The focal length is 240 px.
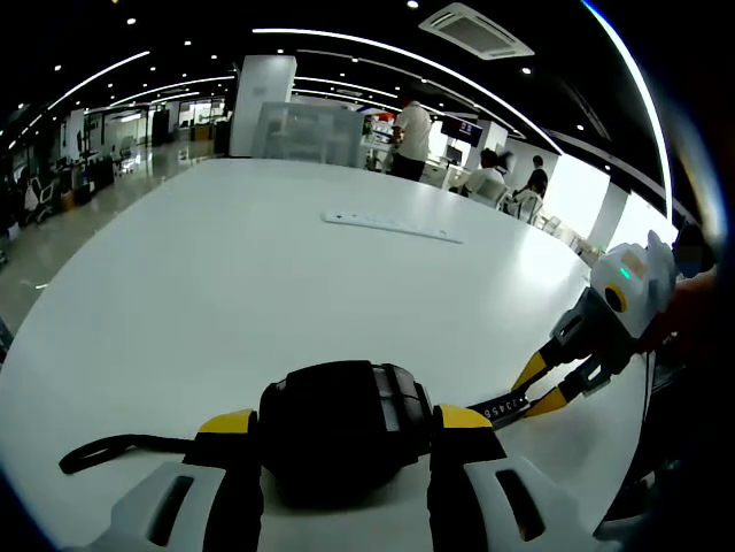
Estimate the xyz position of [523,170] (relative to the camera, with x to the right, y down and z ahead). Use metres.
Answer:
(4.313, -3.063, 4.593)

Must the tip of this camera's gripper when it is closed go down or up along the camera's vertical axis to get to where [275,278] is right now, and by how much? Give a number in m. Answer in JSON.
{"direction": "up", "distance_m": 0.071}

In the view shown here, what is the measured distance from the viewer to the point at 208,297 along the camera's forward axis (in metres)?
0.214

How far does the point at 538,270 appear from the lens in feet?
1.714

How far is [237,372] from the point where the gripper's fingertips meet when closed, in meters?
0.105

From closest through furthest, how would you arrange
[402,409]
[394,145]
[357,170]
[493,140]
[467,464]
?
[467,464]
[402,409]
[357,170]
[394,145]
[493,140]

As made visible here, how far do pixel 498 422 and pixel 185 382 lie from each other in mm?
259

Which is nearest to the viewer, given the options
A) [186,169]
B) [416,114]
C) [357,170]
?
[186,169]

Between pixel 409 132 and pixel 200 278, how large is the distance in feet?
9.765

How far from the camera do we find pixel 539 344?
272mm

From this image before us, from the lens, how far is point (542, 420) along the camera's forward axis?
17.2 centimetres

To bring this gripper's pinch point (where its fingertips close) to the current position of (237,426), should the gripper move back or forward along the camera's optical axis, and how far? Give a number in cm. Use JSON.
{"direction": "back", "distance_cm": 3.9}

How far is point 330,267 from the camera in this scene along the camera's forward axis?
30.0cm

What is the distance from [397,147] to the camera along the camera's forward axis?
2600 mm

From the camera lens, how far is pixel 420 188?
0.881 meters

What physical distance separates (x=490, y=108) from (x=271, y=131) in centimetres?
609.6

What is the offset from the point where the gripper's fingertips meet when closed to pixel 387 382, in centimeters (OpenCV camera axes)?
(1.0, -2.2, -2.3)

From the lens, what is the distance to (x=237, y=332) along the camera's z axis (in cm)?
19.2

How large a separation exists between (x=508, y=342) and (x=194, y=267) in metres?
0.394

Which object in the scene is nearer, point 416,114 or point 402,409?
point 402,409

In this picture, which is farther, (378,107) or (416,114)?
(378,107)

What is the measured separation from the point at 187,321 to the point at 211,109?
645.0 cm

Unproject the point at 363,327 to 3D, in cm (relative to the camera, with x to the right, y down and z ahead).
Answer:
(0.9, 3.5, 23.2)

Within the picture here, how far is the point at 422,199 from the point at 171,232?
0.687 metres

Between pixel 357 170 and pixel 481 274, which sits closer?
pixel 481 274

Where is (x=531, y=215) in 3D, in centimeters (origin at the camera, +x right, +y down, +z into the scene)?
(256.5, -108.8, 274.8)

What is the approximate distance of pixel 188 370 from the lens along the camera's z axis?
0.493ft
